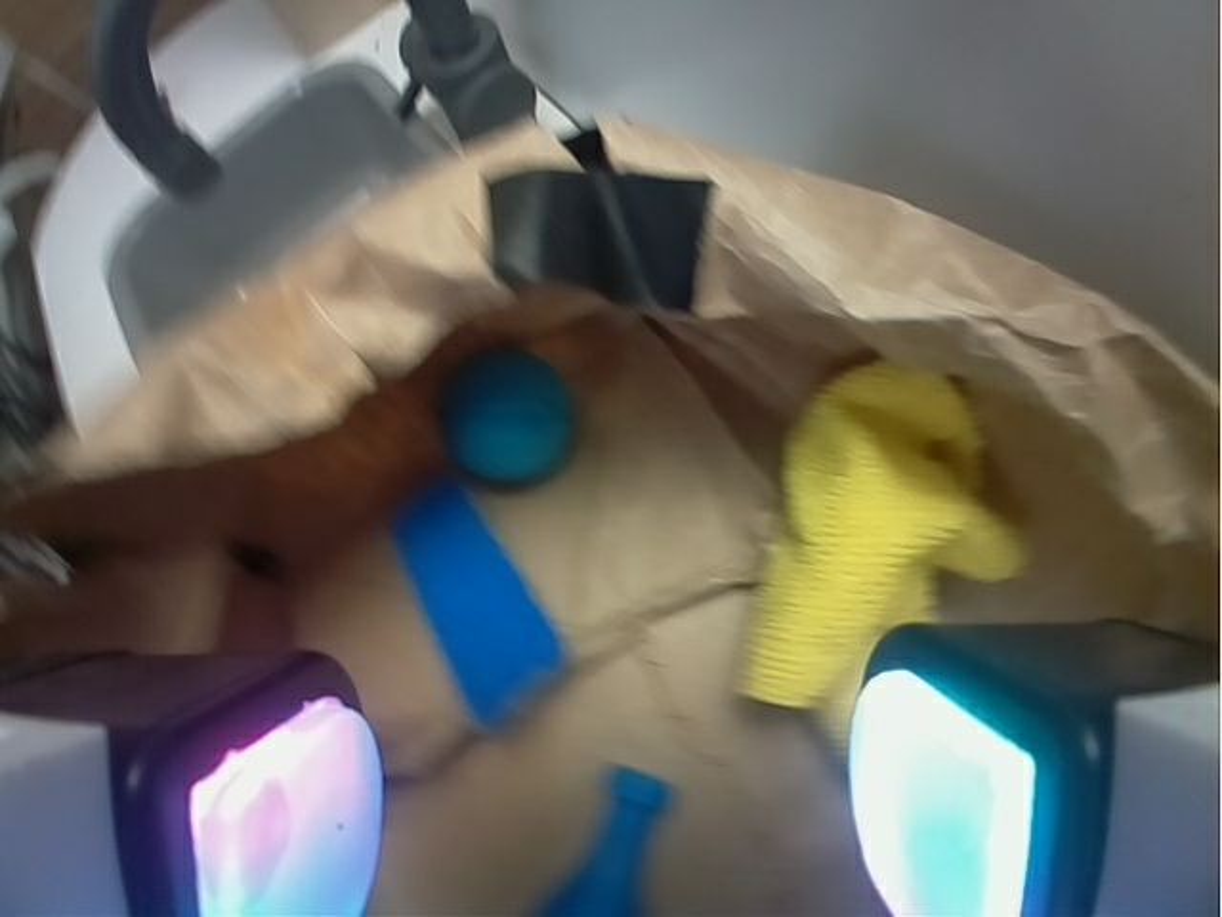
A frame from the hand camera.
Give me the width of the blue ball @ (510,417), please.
Roughly 39 millimeters.
